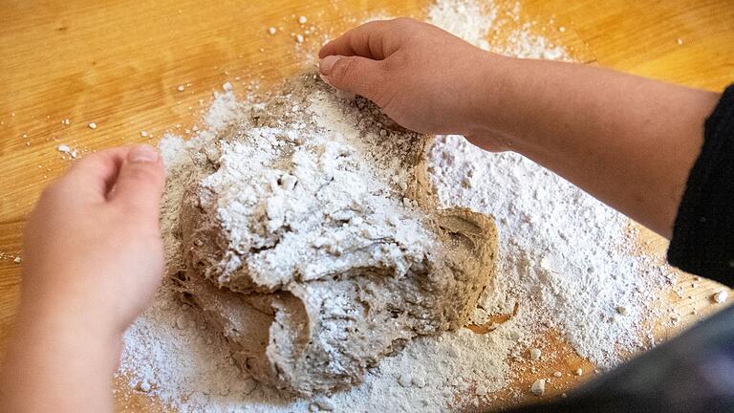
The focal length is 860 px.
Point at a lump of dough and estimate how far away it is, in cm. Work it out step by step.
Location: (323, 241)
Edges: (203, 149), (443, 330)
Span in the image = √((443 − 203)² + (330 − 149)²) = 301 px
Physical span ≈ 20.0 cm
Distance = focal length × physical span / span in the image = 860 × 20.0 / 301 = 57.1 cm
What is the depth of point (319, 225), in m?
0.558
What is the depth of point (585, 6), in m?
0.720
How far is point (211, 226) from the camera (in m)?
0.558
